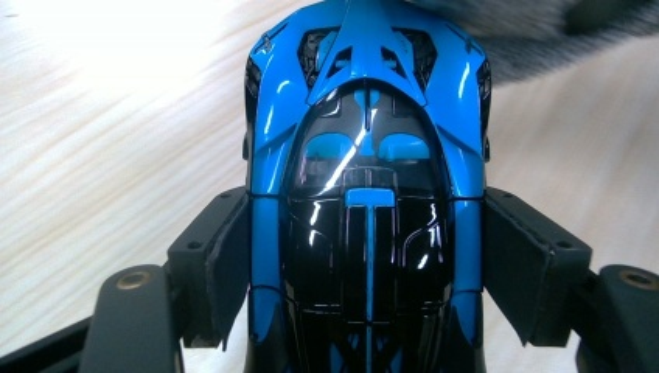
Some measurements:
[request] Can you tell if point (325,140) is more than 10 centimeters away from the camera? (yes/no)
[reply] no
[request] At what distance from the camera does the blue toy car at (366,156) appear?
[reply] approx. 7.7 centimeters
[request] What is the distance between the camera and point (341,134)?
[reply] approx. 7.9 centimeters
[request] What's the range from the camera to point (372,182)?
[reply] approx. 7.4 centimeters
